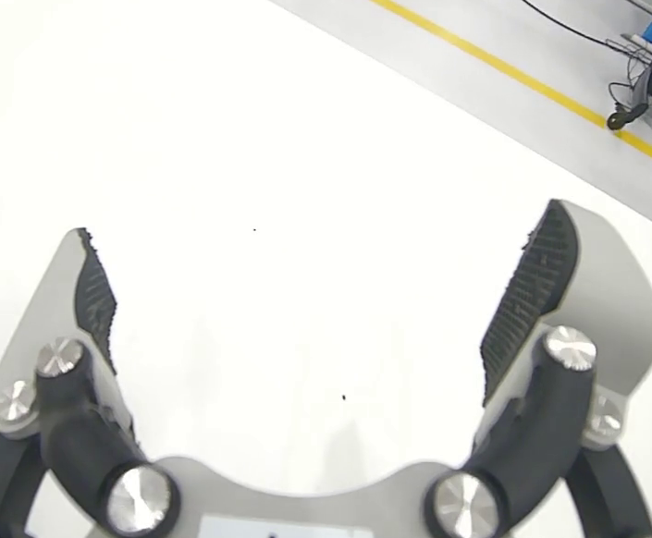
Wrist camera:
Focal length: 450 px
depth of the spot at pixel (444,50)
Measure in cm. 183.4
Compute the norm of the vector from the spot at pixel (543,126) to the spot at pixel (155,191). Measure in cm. 184.9
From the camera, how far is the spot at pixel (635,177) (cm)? 176.6
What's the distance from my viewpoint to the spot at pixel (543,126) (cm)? 175.9
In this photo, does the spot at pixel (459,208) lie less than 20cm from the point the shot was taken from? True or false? False.
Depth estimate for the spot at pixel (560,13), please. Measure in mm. 2406
